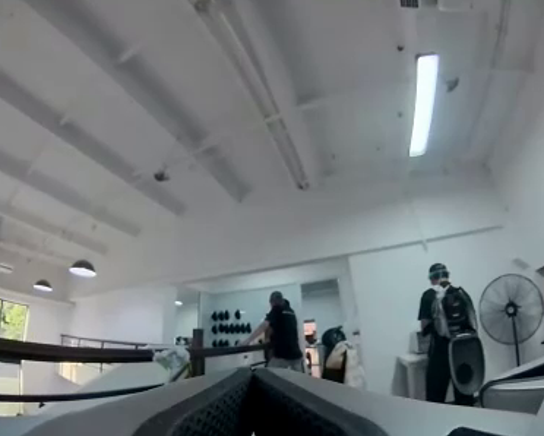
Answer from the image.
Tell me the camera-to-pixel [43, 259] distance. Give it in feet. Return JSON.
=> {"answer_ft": 13.6}
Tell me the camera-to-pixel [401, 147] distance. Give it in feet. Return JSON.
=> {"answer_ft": 10.2}
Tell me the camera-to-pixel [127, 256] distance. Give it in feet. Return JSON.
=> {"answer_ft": 14.9}
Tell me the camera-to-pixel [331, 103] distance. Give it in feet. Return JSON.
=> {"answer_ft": 7.9}
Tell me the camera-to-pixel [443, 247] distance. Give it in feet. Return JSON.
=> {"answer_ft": 8.8}
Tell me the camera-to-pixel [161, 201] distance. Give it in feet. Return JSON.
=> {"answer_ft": 12.7}
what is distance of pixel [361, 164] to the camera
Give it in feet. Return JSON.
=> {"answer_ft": 11.4}
